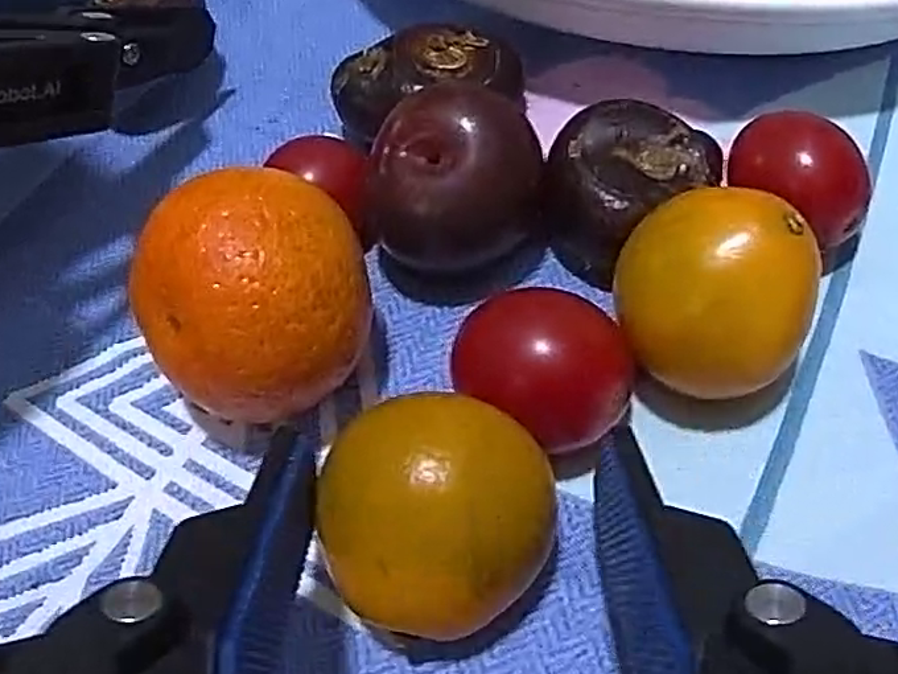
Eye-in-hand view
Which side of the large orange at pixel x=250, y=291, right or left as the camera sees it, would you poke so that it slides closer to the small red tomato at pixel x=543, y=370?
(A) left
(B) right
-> (A) left
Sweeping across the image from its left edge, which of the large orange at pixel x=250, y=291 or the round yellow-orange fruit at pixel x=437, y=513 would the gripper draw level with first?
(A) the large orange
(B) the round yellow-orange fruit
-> (A) the large orange
